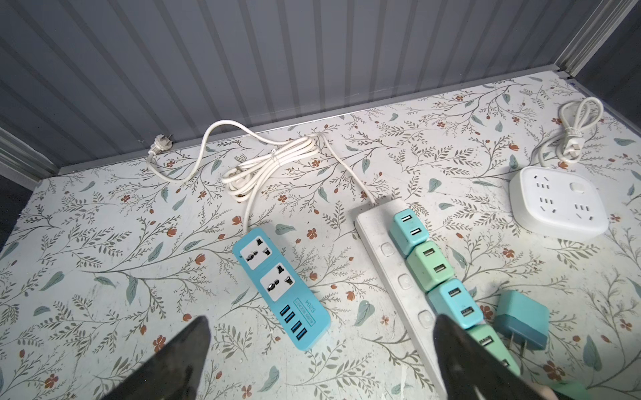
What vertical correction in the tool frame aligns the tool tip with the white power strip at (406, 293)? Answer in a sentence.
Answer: The up/down offset of the white power strip at (406, 293) from the tool axis, in the end effector's frame, is 5.0 inches down.
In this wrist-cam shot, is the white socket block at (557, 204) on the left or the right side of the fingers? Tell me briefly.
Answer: right
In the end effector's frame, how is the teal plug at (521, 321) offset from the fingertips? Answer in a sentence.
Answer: In the end effector's own frame, reaching the teal plug at (521, 321) takes a move of 8.9 inches right, 5.4 inches down and 4.0 inches forward.
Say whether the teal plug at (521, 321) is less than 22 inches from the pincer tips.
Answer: Yes
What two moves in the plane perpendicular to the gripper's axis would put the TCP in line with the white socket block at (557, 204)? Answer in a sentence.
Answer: It's 13.1 inches right and 2.3 inches down in the gripper's frame.
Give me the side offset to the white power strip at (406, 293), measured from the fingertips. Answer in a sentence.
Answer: I'd say 4.1 inches right.
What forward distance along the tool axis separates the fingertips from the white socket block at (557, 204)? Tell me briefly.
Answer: The white socket block at (557, 204): 8.3 inches.
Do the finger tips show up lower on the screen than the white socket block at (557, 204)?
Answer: Yes.
